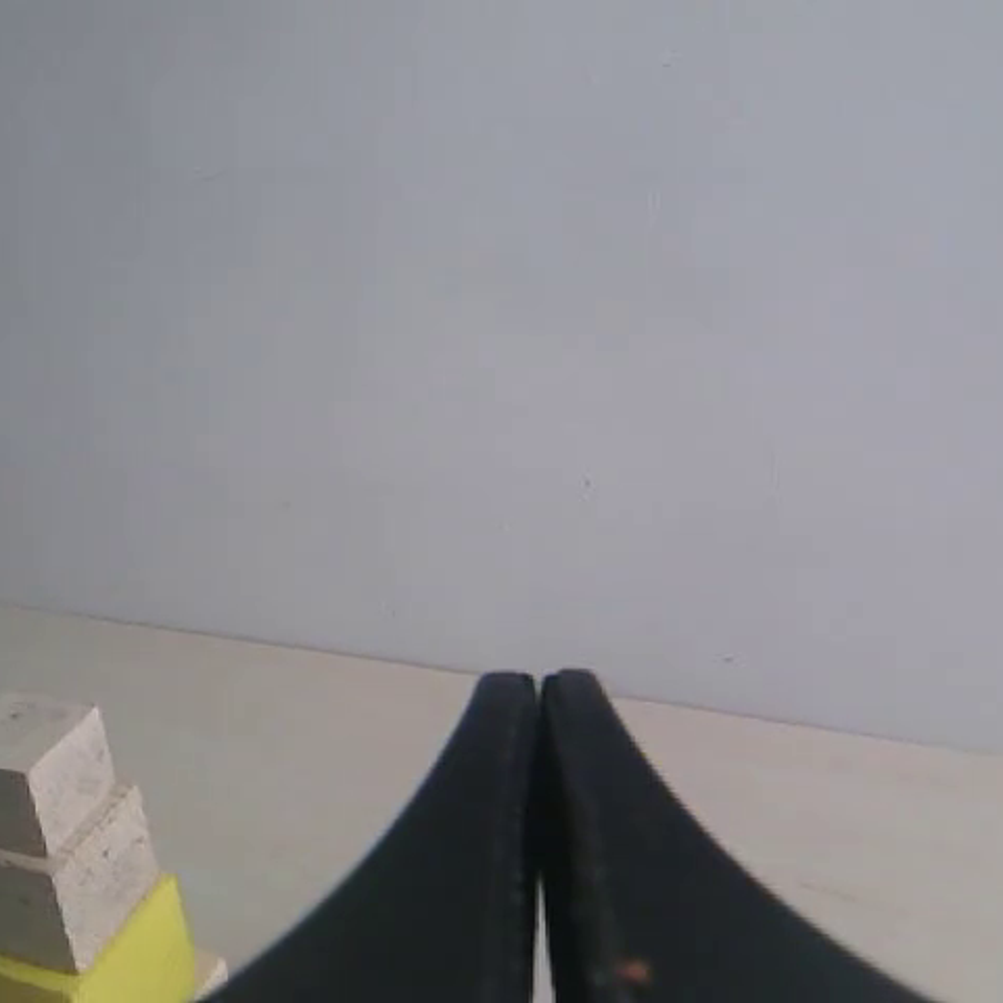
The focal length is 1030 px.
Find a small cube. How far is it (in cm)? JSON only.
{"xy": [24, 772], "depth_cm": 35.4}
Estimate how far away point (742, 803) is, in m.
0.629
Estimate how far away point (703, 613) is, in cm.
68.7
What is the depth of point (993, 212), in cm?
53.8
